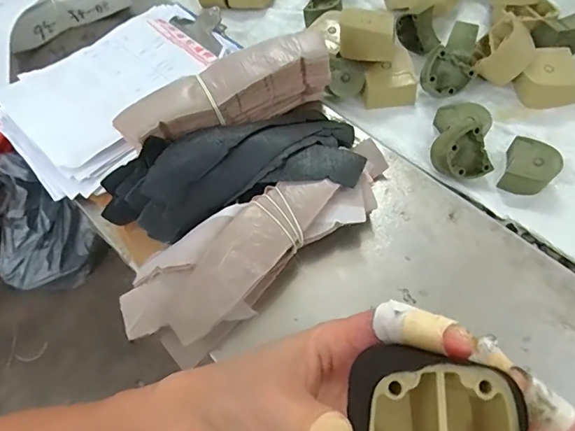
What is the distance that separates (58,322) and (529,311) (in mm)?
1115

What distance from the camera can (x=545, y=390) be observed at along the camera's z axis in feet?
0.52

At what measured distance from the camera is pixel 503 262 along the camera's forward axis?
1.112 ft

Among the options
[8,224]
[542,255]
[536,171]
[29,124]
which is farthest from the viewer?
[8,224]

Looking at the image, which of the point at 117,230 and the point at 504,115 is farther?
the point at 504,115

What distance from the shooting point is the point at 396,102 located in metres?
0.45

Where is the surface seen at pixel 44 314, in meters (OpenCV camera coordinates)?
(-0.615, 0.250, 1.119)

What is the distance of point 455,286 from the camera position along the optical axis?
0.33 m

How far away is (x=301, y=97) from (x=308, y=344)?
0.893 feet

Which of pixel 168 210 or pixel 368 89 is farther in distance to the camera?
pixel 368 89

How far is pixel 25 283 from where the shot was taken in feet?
3.55

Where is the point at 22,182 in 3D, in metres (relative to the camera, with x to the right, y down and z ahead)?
(-0.664, -0.082, 1.110)

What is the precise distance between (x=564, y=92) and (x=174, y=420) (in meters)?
0.44

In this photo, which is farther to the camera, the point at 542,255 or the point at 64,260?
the point at 64,260

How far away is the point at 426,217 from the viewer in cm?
36.6

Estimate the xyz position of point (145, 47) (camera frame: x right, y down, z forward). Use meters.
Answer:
(-0.147, -0.174, 0.458)

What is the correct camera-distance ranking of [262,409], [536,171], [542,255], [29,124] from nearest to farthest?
[262,409], [542,255], [536,171], [29,124]

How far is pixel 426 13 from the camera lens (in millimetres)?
458

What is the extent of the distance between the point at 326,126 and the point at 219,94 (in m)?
0.10

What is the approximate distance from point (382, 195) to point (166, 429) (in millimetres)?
239

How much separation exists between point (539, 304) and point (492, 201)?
0.10 m

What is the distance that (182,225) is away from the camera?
0.35 m

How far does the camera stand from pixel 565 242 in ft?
1.18
